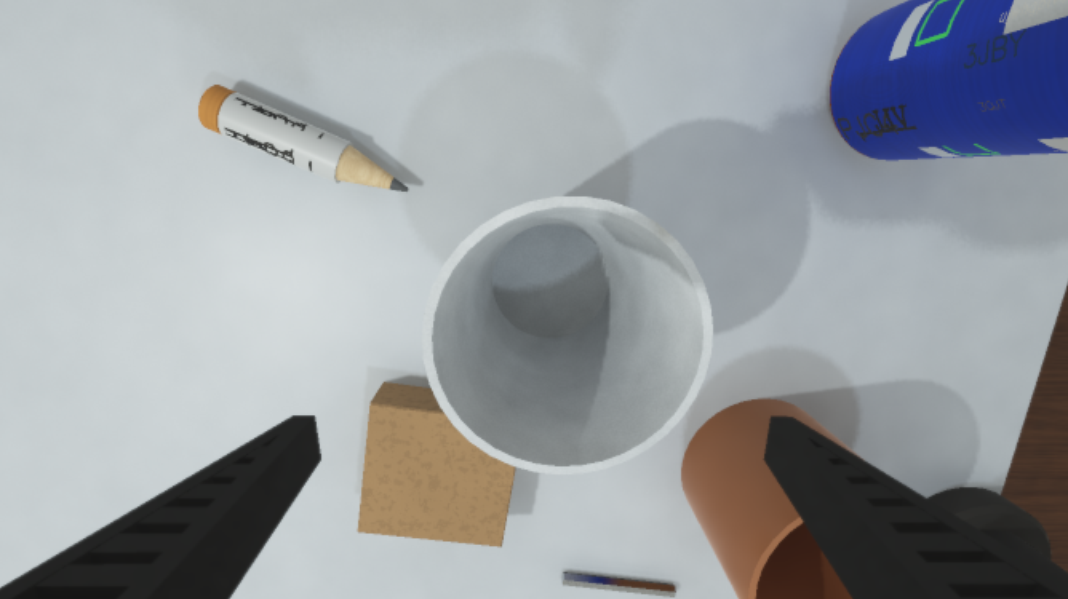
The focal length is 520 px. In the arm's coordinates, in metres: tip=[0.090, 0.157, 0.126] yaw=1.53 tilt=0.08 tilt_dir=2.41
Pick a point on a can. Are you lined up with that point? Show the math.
Can: at (1051, 51)
Where the gripper would land: (528, 279)
Error right in the picture ≈ 0.139 m
Error up in the picture ≈ 0.083 m
Picture right, in the arm's axes = (cos(yaw), sin(yaw)) = (cos(1.53), sin(1.53)) = (0.041, 0.999)
Picture up, in the arm's axes = (-sin(yaw), cos(yaw)) = (-0.999, 0.041)
Move = error right · picture right + error up · picture up = 0.139 · (0.041, 0.999) + 0.083 · (-0.999, 0.041) = (-0.077, 0.142) m
Goal = tip + move = (0.090, 0.157) + (-0.077, 0.142) = (0.013, 0.299) m
Length of the move = √((-0.077)² + 0.142²) = 0.162 m
Lined up (within 0.02 m)? 0.162 ≥ 0.02, so no
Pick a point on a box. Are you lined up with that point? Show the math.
Box: at (429, 475)
Where the gripper would land: (528, 279)
Error right in the picture ≈ -0.048 m
Error up in the picture ≈ -0.091 m
Picture right, in the arm's axes = (cos(yaw), sin(yaw)) = (cos(1.53), sin(1.53)) = (0.041, 0.999)
Picture up, in the arm's axes = (-sin(yaw), cos(yaw)) = (-0.999, 0.041)
Move = error right · picture right + error up · picture up = -0.048 · (0.041, 0.999) + (-0.091) · (-0.999, 0.041) = (0.089, -0.052) m
Goal = tip + move = (0.090, 0.157) + (0.089, -0.052) = (0.179, 0.105) m
Length of the move = √(0.089² + (-0.052)²) = 0.103 m
Lined up (within 0.02 m)? 0.103 ≥ 0.02, so no
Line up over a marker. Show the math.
Marker: at (290, 139)
Where the gripper would land: (528, 279)
Error right in the picture ≈ -0.099 m
Error up in the picture ≈ 0.062 m
Picture right, in the arm's axes = (cos(yaw), sin(yaw)) = (cos(1.53), sin(1.53)) = (0.041, 0.999)
Picture up, in the arm's axes = (-sin(yaw), cos(yaw)) = (-0.999, 0.041)
Move = error right · picture right + error up · picture up = -0.099 · (0.041, 0.999) + 0.062 · (-0.999, 0.041) = (-0.066, -0.096) m
Goal = tip + move = (0.090, 0.157) + (-0.066, -0.096) = (0.024, 0.061) m
Length of the move = √((-0.066)² + (-0.096)²) = 0.116 m
Already lined up (within 0.02 m)? 0.116 ≥ 0.02, so no
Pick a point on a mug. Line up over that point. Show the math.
Mug: at (752, 529)
Where the gripper would land: (528, 279)
Error right in the picture ≈ 0.089 m
Error up in the picture ≈ -0.089 m
Picture right, in the arm's axes = (cos(yaw), sin(yaw)) = (cos(1.53), sin(1.53)) = (0.041, 0.999)
Picture up, in the arm's axes = (-sin(yaw), cos(yaw)) = (-0.999, 0.041)
Move = error right · picture right + error up · picture up = 0.089 · (0.041, 0.999) + (-0.089) · (-0.999, 0.041) = (0.093, 0.085) m
Goal = tip + move = (0.090, 0.157) + (0.093, 0.085) = (0.183, 0.242) m
Length of the move = √(0.093² + 0.085²) = 0.126 m
Already lined up (within 0.02 m)? 0.126 ≥ 0.02, so no
